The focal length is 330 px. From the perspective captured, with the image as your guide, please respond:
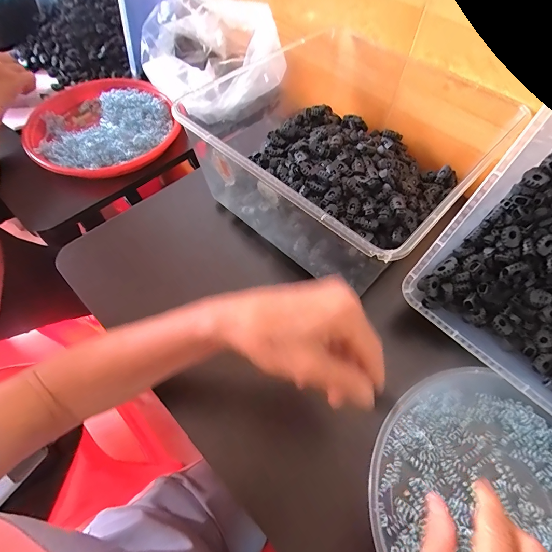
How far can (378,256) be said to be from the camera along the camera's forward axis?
274 mm

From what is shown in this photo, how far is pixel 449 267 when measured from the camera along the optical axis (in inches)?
14.04

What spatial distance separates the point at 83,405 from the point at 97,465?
0.406m

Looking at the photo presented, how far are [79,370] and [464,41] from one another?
54.5 centimetres

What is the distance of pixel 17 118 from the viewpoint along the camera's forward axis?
23.04 inches

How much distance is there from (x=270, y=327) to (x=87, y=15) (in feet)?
2.745

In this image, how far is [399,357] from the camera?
45.2 cm

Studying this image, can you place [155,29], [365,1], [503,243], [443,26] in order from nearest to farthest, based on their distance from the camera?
[503,243]
[443,26]
[365,1]
[155,29]

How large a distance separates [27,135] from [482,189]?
65.3cm

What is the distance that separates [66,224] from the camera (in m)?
0.469

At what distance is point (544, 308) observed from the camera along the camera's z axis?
337 mm

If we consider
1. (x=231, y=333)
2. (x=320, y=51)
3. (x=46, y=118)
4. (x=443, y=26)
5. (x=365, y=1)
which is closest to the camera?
(x=231, y=333)

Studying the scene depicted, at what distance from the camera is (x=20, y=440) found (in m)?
0.264

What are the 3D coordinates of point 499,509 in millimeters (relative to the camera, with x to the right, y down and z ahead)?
(146, 153, 219)

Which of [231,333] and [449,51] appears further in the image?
[449,51]

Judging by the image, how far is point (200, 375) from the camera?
0.445 metres

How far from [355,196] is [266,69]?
0.272 metres

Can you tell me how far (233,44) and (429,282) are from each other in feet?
1.823

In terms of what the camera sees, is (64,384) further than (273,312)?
Yes

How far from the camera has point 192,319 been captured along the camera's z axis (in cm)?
23.5

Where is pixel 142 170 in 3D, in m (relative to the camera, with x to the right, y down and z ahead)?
(-0.210, -0.165, 0.526)

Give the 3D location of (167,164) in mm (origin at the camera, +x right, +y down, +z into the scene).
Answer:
(-178, -182, 547)

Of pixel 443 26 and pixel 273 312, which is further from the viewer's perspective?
pixel 443 26
